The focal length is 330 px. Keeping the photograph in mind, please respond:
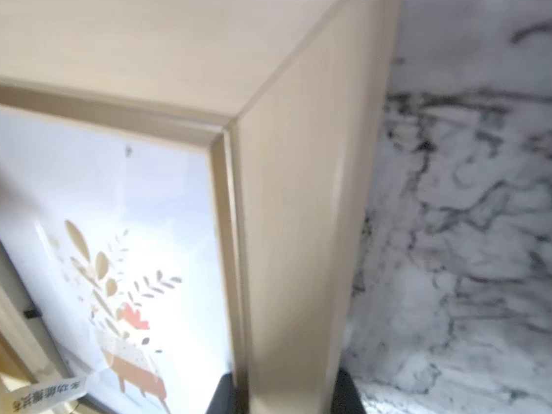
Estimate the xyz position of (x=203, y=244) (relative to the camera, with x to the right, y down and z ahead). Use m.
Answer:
(-0.017, 0.008, 0.078)

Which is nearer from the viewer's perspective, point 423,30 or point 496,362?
point 423,30

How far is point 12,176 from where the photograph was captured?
96 millimetres

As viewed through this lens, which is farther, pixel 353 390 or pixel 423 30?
pixel 353 390

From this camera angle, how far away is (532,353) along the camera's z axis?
0.06 meters

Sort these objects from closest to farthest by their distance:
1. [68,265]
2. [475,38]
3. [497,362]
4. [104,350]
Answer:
[475,38], [497,362], [68,265], [104,350]

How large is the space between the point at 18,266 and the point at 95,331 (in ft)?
0.12

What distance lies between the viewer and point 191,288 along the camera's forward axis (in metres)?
0.09

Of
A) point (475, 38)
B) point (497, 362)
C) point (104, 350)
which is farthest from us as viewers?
point (104, 350)

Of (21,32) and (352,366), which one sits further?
(352,366)

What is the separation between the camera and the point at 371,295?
69 millimetres

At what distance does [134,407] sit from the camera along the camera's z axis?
0.490 ft

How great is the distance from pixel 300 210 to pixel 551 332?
0.05m

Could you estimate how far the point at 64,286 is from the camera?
0.382 ft

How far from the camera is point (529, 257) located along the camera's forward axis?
0.05 m

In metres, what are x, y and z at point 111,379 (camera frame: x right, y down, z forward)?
(-0.070, 0.069, 0.143)

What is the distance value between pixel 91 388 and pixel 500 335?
0.561ft

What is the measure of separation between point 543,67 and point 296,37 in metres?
0.03

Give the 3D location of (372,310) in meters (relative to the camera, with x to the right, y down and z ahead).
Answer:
(0.021, 0.021, 0.071)

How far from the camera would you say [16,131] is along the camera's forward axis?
85 mm

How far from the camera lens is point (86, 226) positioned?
93mm

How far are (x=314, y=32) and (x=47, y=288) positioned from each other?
0.13 metres

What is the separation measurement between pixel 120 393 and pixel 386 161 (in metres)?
0.15
